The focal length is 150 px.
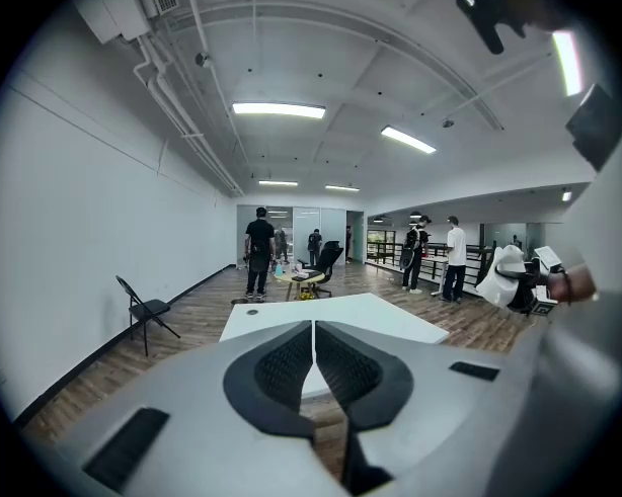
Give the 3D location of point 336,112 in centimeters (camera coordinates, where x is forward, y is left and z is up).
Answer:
(255.5, -53.8, 286.2)

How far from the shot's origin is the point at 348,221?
21.580 ft

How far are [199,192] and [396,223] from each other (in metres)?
7.074

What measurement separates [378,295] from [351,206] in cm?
434.4

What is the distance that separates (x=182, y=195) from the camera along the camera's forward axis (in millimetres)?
2448

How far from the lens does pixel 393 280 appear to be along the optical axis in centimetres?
386.6

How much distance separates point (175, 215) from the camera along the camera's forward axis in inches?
89.76

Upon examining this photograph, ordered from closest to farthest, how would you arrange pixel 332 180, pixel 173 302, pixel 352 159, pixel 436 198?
pixel 173 302, pixel 436 198, pixel 352 159, pixel 332 180

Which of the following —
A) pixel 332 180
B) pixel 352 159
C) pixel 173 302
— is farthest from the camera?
pixel 332 180

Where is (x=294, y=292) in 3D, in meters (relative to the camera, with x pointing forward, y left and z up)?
(3.184, 0.357, -0.931)

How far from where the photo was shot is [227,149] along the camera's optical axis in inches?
141.05

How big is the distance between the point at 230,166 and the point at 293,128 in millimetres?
2499

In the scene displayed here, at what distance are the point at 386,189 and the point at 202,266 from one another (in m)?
6.237

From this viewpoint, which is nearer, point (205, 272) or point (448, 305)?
point (448, 305)

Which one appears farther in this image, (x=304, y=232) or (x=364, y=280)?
(x=304, y=232)

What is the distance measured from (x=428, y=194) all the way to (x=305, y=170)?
4.237 metres

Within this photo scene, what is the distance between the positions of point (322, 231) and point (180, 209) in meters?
4.828

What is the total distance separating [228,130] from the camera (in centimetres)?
282.0

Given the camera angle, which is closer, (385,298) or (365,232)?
(385,298)

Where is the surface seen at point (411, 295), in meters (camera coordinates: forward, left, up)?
(2.811, -2.119, -0.991)

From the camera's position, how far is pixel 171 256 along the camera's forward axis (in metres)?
2.186

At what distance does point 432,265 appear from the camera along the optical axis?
4.024m

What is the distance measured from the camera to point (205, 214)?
3488 mm
